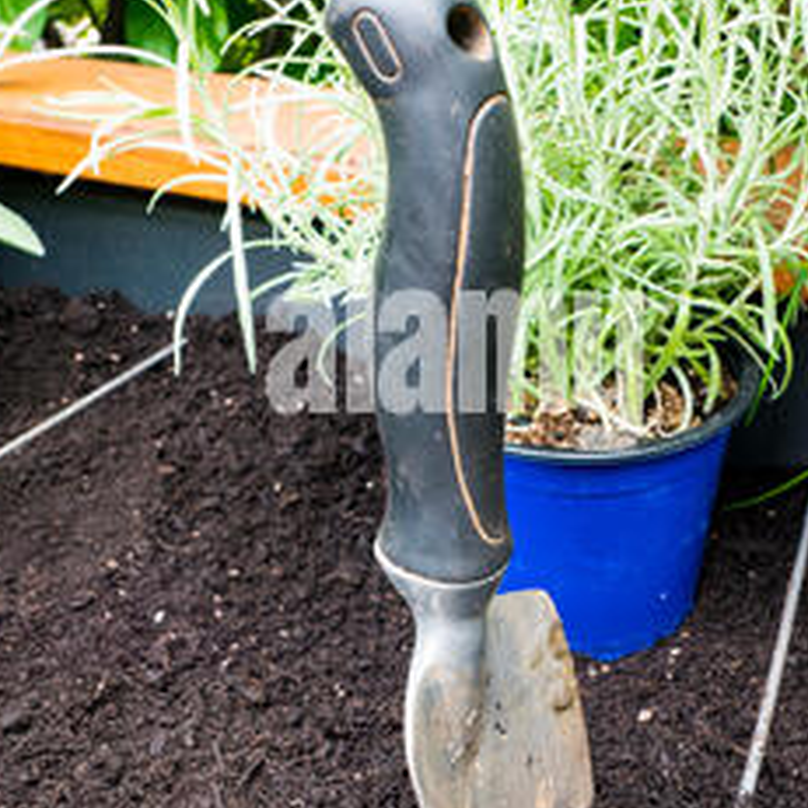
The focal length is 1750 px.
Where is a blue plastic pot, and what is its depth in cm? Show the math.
Pixel: (617, 529)
Endpoints: (554, 603), (757, 372)
Apparent size = √((757 − 554)² + (603 − 372)²) = 308 px
Actual size ≈ 10.3 cm
Depth = focal length × actual size / apparent size = 1750 × 10.3 / 308 = 58.5 cm
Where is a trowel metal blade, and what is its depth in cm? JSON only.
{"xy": [501, 746], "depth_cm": 47.3}
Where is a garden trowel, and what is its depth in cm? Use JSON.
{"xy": [456, 435], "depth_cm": 41.6}
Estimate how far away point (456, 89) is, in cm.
38.0
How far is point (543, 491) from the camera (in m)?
0.578
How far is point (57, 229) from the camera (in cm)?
81.8
